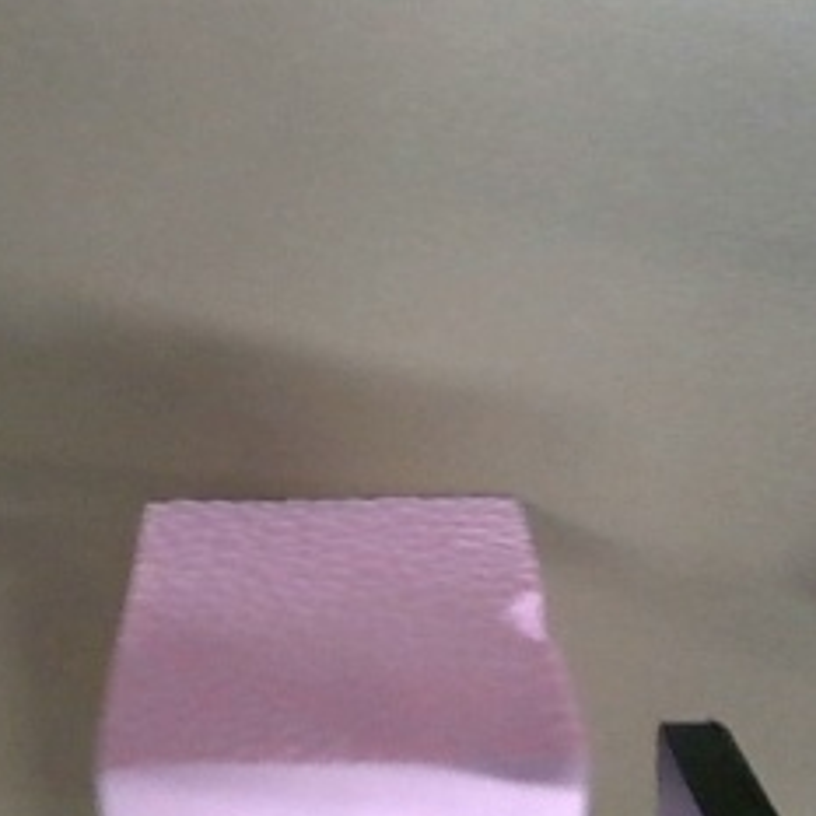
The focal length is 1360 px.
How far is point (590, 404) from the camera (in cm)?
20.9
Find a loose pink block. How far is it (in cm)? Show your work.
Position in the image: (337, 810)
Opposite edges: (99, 791), (586, 791)
Apparent span = 586 - 99 = 487 px
Actual span ~ 5.9 cm
Distance = focal length * actual span / apparent span = 1360 * 5.9 / 487 = 16.5 cm
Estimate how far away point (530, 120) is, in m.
0.193
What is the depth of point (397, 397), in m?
0.208
